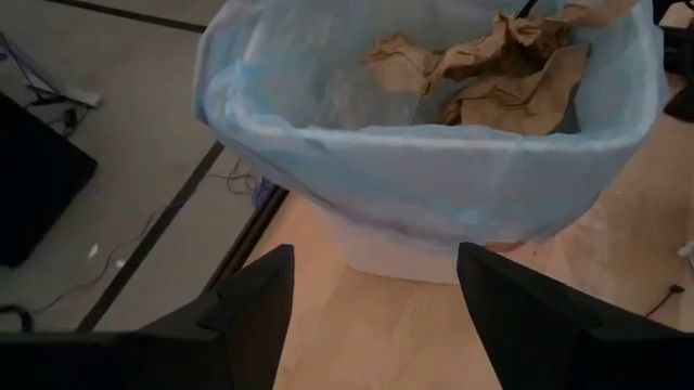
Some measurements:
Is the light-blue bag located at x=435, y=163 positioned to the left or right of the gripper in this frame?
Right.
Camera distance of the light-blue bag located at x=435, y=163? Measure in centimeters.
17.1 centimeters.
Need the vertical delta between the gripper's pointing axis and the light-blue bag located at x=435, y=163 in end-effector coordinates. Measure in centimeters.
Up by 1.3 centimeters.
